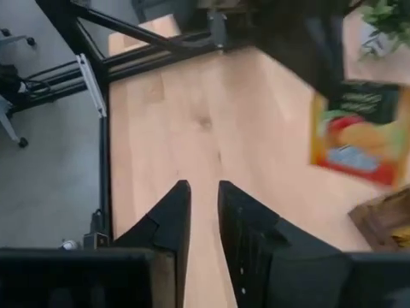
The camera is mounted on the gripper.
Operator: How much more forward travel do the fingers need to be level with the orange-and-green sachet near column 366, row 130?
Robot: approximately 80 millimeters
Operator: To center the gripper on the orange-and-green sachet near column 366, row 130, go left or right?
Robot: right
